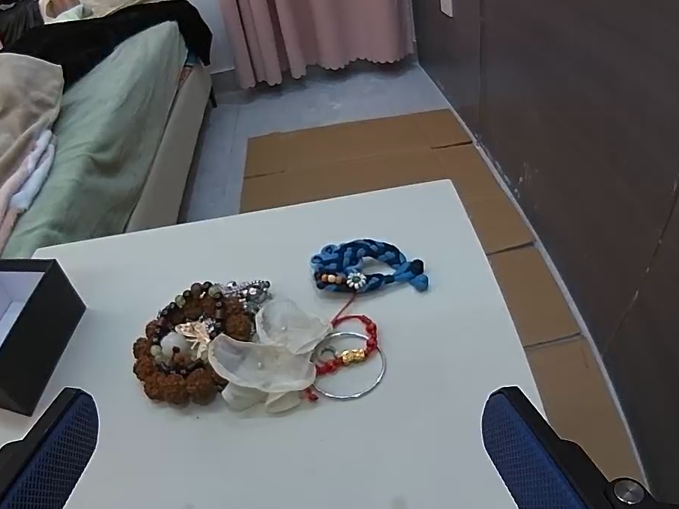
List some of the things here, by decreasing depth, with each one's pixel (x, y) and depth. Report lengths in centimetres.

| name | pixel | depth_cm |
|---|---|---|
| brown cardboard sheet | [279, 152] | 140.0 |
| brown cardboard sheet | [499, 227] | 98.0 |
| brown cardboard sheet | [539, 311] | 79.8 |
| brown cardboard sheet | [577, 401] | 64.8 |
| blue braided bracelet | [337, 268] | 34.2 |
| white fabric flower | [280, 322] | 31.9 |
| red string bracelet | [355, 355] | 29.4 |
| brown beaded bracelet | [174, 377] | 29.2 |
| white fabric flower | [273, 375] | 28.4 |

